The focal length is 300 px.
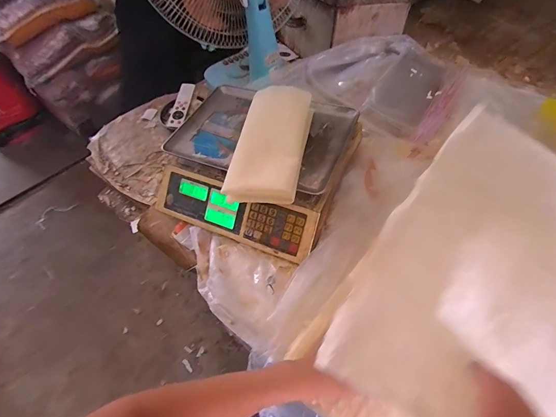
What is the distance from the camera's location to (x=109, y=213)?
1287 mm

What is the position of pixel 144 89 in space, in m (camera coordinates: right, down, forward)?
(-0.565, -0.511, 1.323)

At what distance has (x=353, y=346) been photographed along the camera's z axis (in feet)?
0.784

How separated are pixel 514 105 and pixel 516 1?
1.968 feet

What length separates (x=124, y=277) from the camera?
1127 mm

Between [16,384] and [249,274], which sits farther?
[16,384]

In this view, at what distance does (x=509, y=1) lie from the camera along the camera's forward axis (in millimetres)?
999

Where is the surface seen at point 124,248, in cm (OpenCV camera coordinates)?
(-58.1, 15.2, 119.6)

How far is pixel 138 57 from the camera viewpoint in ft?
4.017

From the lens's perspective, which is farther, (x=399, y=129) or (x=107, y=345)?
(x=107, y=345)

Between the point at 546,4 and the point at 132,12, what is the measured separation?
135.6cm

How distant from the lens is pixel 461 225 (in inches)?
12.61

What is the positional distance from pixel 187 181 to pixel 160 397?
368 millimetres

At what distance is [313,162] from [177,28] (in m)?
0.528

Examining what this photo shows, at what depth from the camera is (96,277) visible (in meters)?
1.129

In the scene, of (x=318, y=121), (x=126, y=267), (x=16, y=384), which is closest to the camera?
(x=318, y=121)

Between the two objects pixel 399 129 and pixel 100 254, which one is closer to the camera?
pixel 399 129

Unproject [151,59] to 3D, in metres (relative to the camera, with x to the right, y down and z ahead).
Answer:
(-0.497, -0.590, 1.223)

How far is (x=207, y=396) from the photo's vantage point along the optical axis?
1.168 ft

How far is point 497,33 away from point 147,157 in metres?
1.114

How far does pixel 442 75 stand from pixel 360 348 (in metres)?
0.814

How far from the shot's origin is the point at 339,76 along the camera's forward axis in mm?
825

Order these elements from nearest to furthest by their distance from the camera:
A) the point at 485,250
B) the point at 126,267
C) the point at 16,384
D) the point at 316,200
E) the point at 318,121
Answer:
the point at 485,250 < the point at 316,200 < the point at 318,121 < the point at 16,384 < the point at 126,267
